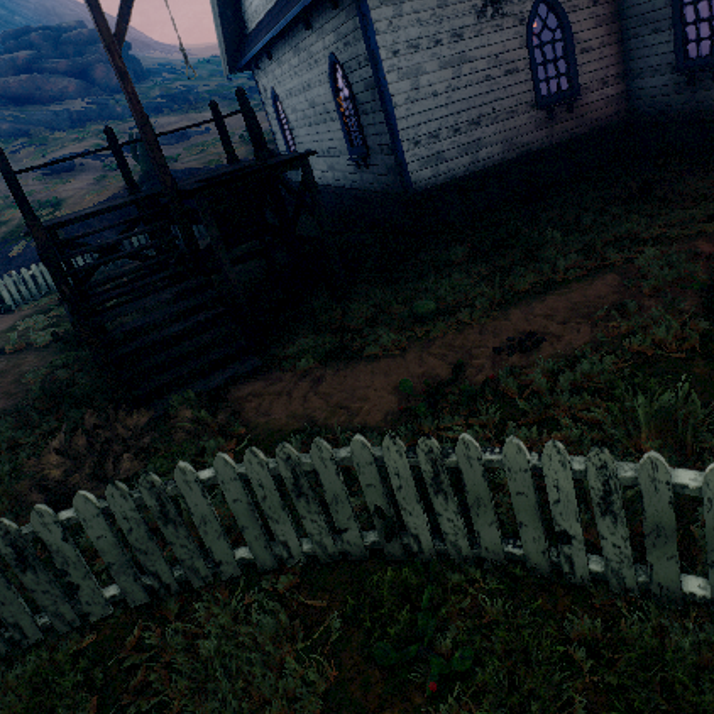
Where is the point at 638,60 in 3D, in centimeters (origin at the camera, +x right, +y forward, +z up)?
(623, 1085, 656)

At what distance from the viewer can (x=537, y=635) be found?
10.3 ft

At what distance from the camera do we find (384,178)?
36.7 ft

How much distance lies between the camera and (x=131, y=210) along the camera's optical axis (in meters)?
20.4

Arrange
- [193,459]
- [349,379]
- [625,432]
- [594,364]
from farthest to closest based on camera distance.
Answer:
[349,379] → [193,459] → [594,364] → [625,432]

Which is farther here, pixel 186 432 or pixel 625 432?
pixel 186 432

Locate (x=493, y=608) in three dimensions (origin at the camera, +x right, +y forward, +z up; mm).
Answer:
(812, 3311, -1444)

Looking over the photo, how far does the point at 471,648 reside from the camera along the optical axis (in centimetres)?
304

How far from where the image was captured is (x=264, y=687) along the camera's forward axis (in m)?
3.36

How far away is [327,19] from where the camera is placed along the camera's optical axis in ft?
34.3

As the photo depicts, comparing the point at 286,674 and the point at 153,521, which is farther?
the point at 153,521

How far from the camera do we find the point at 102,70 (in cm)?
4165

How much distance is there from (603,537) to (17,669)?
396cm

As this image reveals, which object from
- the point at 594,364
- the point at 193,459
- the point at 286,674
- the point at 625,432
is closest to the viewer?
the point at 286,674

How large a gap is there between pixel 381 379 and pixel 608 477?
11.6 feet

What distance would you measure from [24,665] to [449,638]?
3030 millimetres

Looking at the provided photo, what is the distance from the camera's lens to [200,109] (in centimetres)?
3692

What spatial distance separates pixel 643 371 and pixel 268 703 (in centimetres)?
394

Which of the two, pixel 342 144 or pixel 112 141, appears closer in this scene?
pixel 112 141

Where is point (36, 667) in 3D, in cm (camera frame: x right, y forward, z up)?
(-218, 418, -210)

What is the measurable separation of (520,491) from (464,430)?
1.69 meters

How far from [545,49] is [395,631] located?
24061 millimetres

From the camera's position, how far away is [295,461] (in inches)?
146
